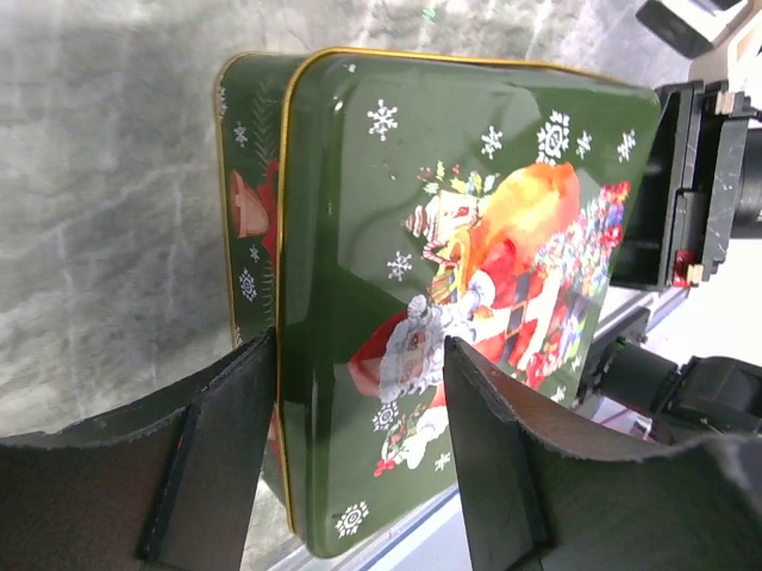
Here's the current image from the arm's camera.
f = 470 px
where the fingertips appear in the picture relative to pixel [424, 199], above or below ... below
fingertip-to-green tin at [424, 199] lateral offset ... 1.8 cm right
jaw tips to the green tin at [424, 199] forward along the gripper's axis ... 1.9 cm
